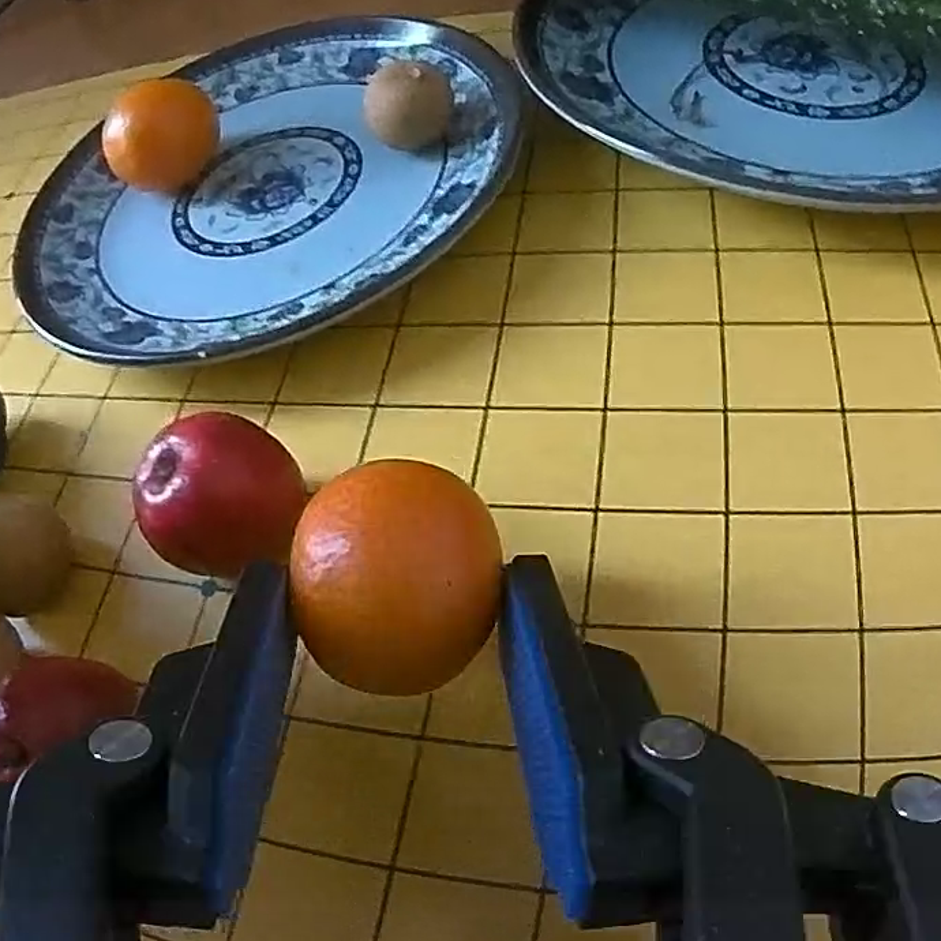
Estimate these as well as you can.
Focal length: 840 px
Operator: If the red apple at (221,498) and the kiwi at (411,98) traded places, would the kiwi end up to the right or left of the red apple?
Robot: left
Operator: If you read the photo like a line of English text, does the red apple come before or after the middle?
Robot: before
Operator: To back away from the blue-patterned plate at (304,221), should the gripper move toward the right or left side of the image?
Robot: right
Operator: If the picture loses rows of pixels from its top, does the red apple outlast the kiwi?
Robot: yes
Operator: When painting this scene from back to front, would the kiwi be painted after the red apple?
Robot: no
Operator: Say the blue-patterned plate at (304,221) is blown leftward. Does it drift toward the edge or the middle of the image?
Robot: the edge
